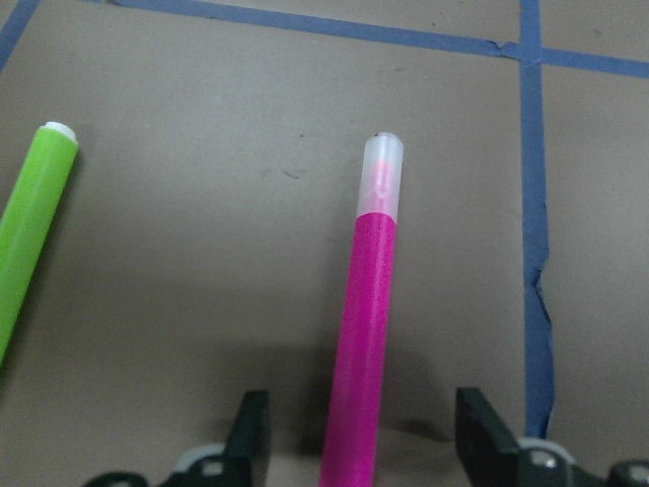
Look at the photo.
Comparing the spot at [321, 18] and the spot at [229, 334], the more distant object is the spot at [321, 18].
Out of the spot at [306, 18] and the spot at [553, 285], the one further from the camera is the spot at [306, 18].
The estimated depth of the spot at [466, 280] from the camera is 17.5 cm.
